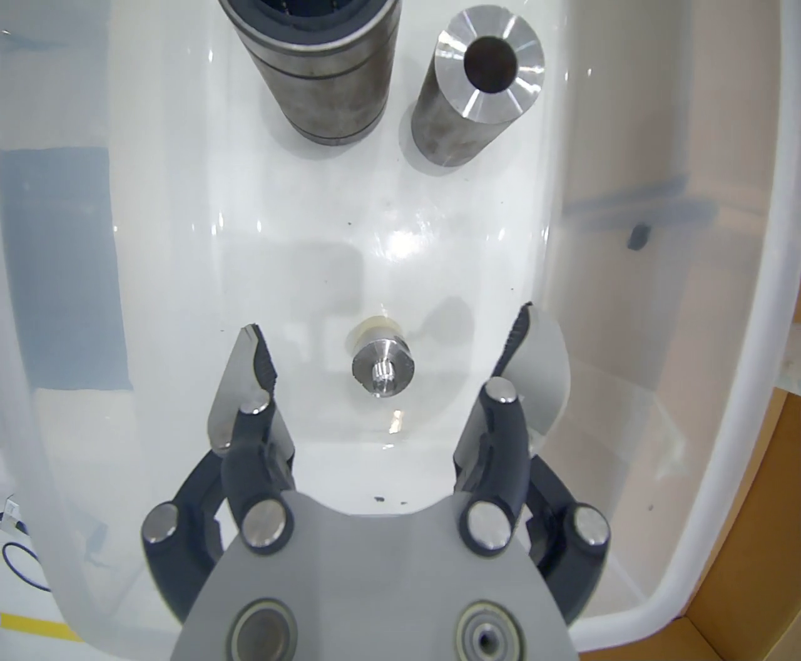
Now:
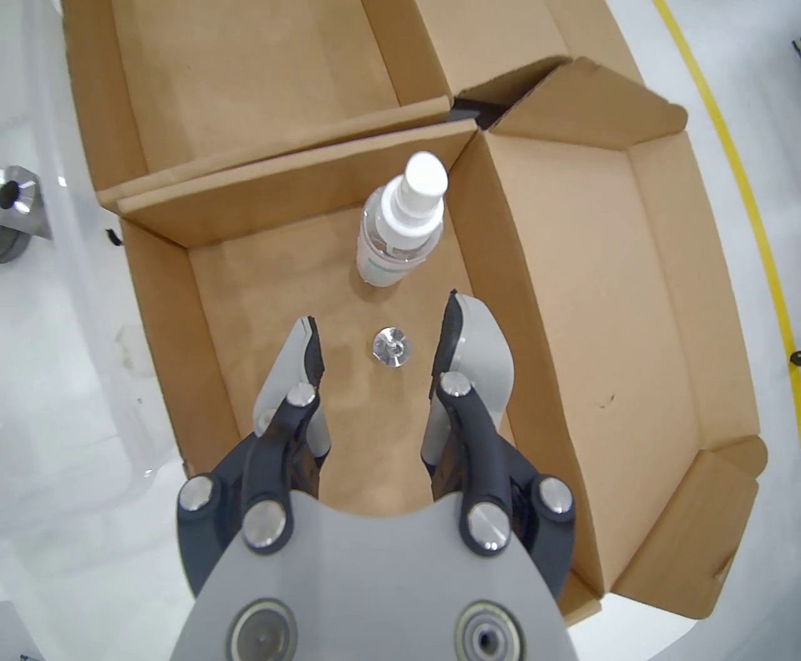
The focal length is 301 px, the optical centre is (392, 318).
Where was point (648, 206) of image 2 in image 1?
out of view
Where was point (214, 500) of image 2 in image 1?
on the gripper
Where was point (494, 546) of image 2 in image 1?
on the gripper
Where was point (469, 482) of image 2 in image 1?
on the gripper
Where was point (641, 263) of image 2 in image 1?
out of view
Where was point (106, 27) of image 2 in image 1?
out of view
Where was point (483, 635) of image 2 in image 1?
on the gripper
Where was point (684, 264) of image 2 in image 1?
out of view
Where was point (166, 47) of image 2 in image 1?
out of view
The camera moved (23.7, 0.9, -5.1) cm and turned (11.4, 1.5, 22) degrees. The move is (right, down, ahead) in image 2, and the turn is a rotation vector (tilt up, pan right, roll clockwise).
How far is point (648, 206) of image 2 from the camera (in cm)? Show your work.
Same point in image 1: out of view, so can't triangulate
Estimated depth ≈ 27.6 cm
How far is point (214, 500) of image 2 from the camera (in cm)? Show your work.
Same point in image 1: it moves with the camera, so can't triangulate
Estimated depth ≈ 6.6 cm
